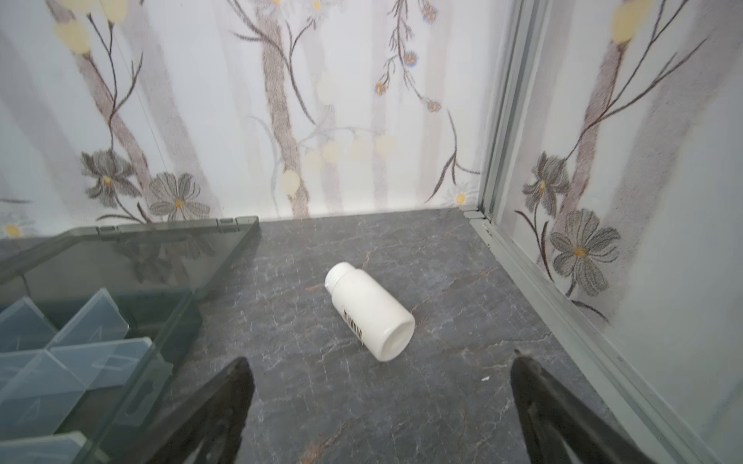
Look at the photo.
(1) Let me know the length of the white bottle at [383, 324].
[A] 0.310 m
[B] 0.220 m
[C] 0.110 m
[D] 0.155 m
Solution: [C]
